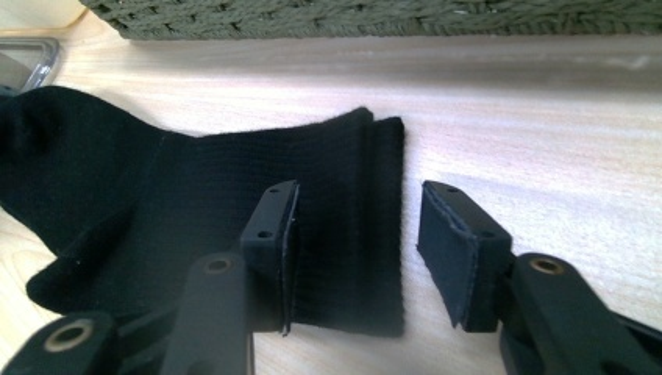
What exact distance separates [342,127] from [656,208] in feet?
0.298

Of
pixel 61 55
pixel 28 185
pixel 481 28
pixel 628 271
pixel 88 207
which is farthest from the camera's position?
pixel 61 55

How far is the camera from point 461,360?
94mm

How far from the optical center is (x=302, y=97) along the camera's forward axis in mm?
152

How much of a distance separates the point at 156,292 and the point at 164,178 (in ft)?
0.190

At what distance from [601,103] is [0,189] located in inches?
12.03

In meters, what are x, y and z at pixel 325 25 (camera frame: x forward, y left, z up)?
(0.152, 0.002, 0.072)

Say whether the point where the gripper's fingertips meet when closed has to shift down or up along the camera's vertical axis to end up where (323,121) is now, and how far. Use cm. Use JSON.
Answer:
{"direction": "up", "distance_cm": 3.3}

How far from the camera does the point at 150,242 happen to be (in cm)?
15.2

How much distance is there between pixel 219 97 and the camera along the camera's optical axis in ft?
0.578

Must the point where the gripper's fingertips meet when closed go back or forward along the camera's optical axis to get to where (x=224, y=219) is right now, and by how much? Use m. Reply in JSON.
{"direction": "forward", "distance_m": 0.020}

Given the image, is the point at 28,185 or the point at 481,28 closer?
the point at 481,28

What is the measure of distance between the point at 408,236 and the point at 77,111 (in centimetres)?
22.0

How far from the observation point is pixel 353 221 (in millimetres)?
99

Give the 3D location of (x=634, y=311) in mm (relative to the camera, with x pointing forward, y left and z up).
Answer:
(83, -75, -31)

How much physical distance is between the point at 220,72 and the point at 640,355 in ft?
0.625

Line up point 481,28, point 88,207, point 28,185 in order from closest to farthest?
1. point 481,28
2. point 88,207
3. point 28,185

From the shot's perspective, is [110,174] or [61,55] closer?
[110,174]

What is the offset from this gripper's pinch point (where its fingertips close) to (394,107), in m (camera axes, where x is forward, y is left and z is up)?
(0.019, -0.016, 0.037)

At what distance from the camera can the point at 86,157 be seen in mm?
196

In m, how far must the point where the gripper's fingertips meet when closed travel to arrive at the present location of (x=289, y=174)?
0.030

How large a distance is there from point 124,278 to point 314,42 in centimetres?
13.8

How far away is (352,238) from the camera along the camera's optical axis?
0.319 ft

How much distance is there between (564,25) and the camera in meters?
0.110

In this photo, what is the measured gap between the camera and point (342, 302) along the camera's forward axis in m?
0.092

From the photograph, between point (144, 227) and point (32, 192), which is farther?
point (32, 192)

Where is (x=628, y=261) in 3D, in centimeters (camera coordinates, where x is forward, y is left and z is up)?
(8.6, -7.7, -1.9)
